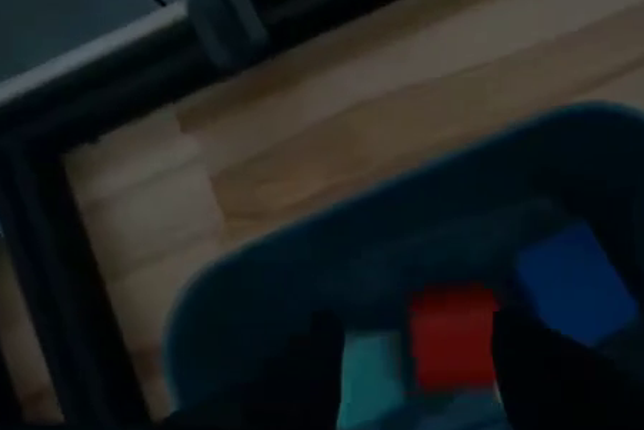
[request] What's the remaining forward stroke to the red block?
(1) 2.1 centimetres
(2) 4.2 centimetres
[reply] 2
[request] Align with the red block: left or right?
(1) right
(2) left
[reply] 1
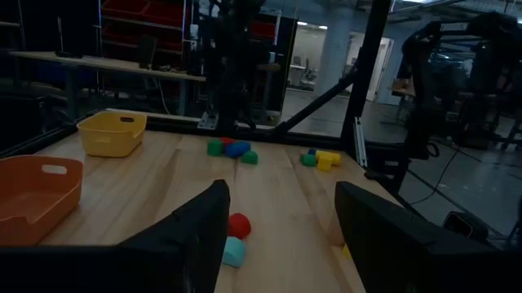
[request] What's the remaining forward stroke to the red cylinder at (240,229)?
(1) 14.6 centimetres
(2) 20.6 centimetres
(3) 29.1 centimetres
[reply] 2
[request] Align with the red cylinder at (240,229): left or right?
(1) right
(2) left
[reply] 2
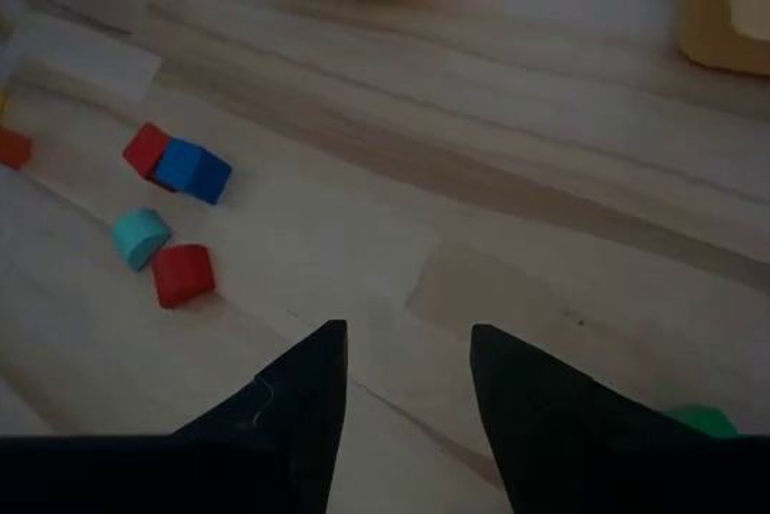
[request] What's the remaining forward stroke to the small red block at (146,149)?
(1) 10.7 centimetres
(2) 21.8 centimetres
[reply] 2
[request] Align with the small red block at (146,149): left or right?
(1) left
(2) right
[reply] 1
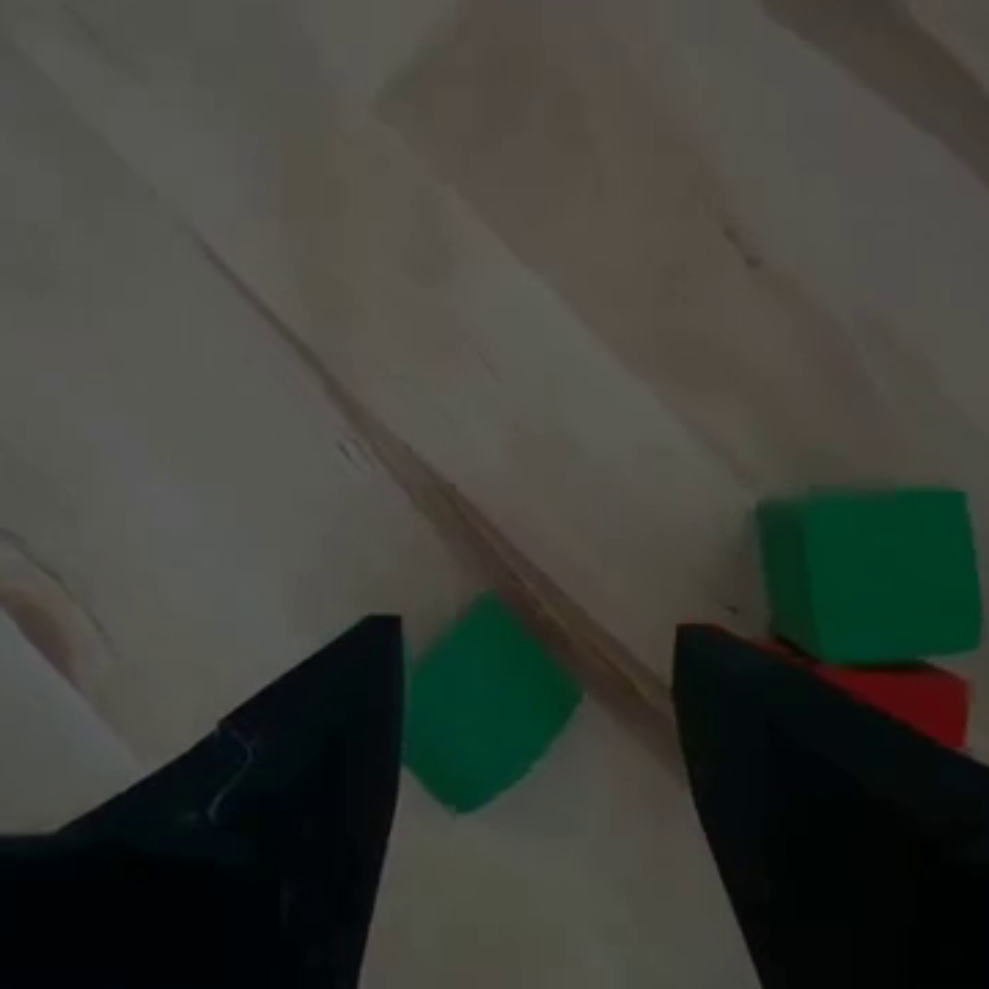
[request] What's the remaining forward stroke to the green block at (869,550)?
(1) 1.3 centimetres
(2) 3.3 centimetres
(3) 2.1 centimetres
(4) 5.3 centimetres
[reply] 4
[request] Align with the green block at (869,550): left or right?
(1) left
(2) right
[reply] 2
